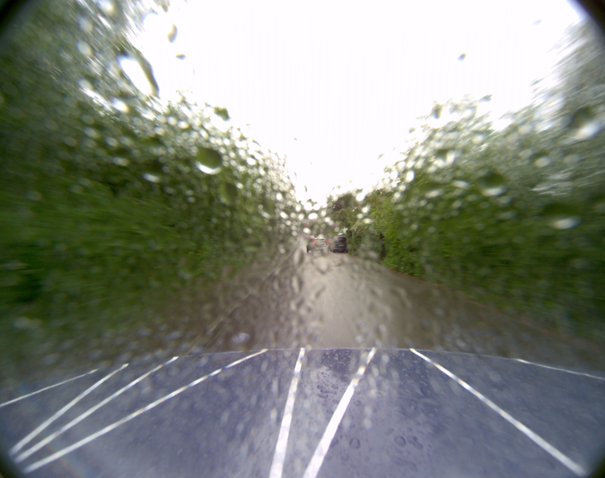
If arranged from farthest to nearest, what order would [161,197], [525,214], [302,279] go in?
1. [302,279]
2. [161,197]
3. [525,214]

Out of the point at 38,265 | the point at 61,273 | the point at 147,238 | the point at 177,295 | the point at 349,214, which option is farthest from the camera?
the point at 349,214

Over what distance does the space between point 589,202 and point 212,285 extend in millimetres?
8428

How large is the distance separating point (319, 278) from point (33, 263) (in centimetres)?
749

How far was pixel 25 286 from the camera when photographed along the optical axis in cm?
259

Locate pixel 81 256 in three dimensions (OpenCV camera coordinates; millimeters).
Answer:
(-2864, 194, 2740)

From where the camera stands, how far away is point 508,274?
4039mm

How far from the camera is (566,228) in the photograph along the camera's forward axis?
3009 mm

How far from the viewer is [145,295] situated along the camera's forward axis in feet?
13.9

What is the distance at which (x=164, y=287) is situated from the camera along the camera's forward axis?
4.62 meters

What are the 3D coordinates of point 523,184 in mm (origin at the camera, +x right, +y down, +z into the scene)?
(4051, -1038, 3920)

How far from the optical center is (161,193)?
6.40m

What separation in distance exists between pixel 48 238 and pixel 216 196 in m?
4.31

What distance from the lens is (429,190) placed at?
7348mm

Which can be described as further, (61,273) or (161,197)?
(161,197)

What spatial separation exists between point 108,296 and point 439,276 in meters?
7.93

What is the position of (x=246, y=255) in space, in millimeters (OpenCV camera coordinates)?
(-3147, 788, 11608)

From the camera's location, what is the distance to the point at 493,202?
5.37 meters

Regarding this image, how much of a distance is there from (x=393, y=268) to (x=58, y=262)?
31.0 ft

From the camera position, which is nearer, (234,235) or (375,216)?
(234,235)

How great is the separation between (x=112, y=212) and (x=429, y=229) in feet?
27.7

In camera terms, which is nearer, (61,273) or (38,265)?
(38,265)

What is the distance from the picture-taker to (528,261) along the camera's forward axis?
11.8 ft
